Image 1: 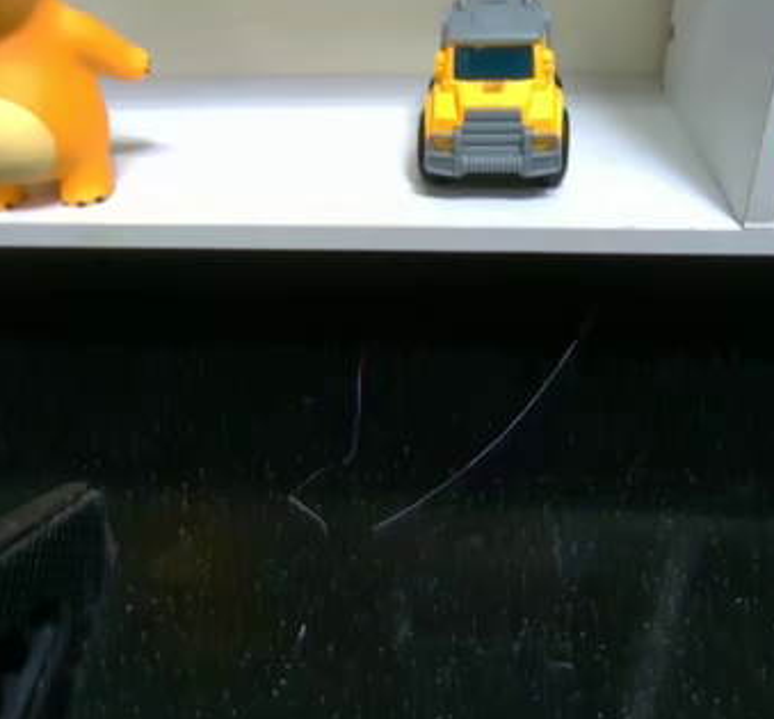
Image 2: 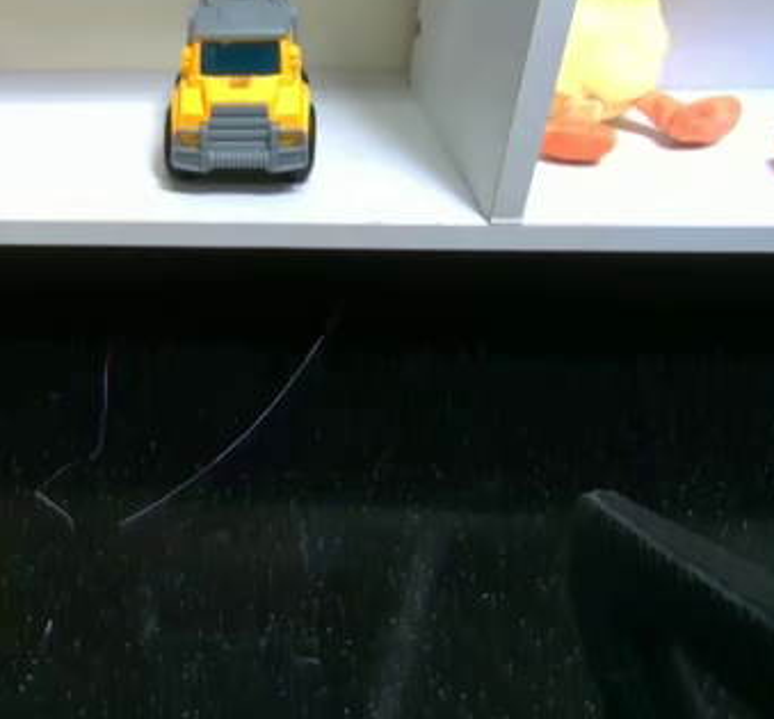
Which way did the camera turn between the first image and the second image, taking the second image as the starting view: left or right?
left
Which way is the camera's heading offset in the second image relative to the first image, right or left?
right
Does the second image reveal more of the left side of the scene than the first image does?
no
